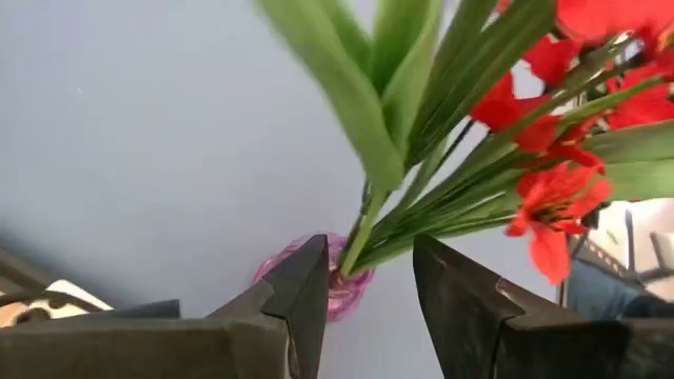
Prompt: Need depth of point (149, 70) from the camera.
Options: 79 mm | 323 mm | 159 mm | 653 mm
Response: 323 mm

Prompt: Which one is closer up, point (500, 41) or point (90, 76)?
Options: point (500, 41) | point (90, 76)
Response: point (500, 41)

Prompt: distance from point (500, 41) to point (106, 110)?
Options: 322 mm | 177 mm
Response: 322 mm

Prompt: How much distance separates the camera from point (106, 110)?
Options: 293 mm | 621 mm
Response: 293 mm

